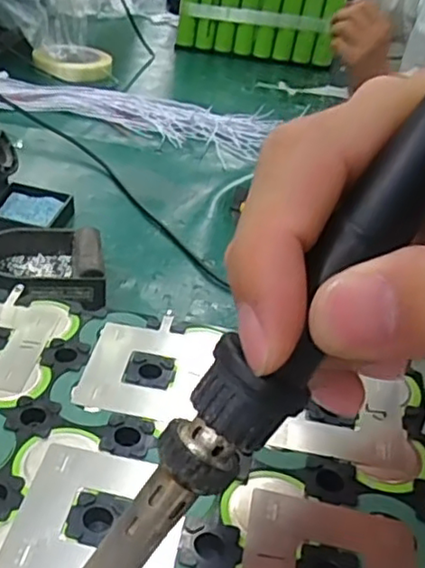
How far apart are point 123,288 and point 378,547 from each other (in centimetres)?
37.7

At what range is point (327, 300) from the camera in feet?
0.404

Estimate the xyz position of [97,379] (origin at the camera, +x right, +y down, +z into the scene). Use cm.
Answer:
(-4.4, 3.6, 23.9)

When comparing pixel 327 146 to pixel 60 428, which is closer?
pixel 327 146

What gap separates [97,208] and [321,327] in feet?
1.785

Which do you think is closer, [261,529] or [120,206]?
[261,529]

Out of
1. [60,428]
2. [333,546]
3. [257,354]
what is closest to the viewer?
[257,354]

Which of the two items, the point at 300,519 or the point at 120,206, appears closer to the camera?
the point at 300,519

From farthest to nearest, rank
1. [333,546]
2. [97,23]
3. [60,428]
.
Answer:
[97,23], [60,428], [333,546]

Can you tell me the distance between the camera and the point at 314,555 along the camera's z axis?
0.621 feet

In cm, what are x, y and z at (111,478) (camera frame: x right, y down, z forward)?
(-3.3, 6.3, 20.2)

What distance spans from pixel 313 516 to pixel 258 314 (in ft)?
0.340

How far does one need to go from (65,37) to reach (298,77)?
1.243 ft

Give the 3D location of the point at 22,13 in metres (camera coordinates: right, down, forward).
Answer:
(-0.262, -0.371, 0.879)

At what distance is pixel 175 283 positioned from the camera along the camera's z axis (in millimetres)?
557

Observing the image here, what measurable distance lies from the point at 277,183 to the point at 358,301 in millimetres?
28

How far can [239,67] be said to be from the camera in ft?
3.650

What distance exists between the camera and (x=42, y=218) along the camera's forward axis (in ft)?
1.894

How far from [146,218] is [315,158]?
51.7cm

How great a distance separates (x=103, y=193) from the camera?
0.667 meters

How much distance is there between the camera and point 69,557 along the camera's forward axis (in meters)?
0.177

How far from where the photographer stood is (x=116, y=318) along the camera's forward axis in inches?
10.63

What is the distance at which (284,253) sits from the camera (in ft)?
0.408
